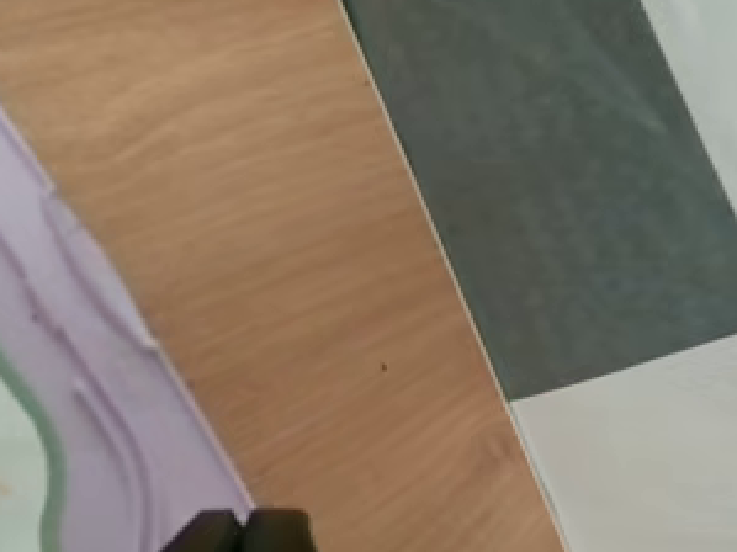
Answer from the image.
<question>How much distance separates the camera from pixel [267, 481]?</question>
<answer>Around 224 mm.</answer>
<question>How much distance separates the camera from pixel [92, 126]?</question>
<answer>Around 220 mm.</answer>
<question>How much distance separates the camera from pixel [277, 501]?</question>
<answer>Around 224 mm.</answer>
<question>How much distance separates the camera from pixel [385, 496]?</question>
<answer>Around 242 mm.</answer>
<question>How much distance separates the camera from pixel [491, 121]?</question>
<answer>Around 255 mm.</answer>
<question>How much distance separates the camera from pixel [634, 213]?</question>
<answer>Around 239 mm.</answer>
